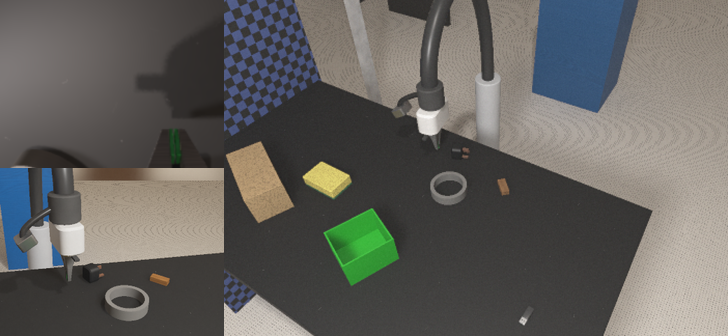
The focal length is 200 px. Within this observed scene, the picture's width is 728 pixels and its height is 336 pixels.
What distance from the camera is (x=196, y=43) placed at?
4.48 inches

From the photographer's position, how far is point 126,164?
0.169 meters

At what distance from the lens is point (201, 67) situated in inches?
4.68

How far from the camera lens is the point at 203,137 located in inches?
5.53

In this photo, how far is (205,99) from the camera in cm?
12.7

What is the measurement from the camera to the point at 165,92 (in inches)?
5.21

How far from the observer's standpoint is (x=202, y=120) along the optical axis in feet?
0.441

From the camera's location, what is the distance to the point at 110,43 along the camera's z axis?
127 mm

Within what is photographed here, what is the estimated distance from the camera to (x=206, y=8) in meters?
0.104
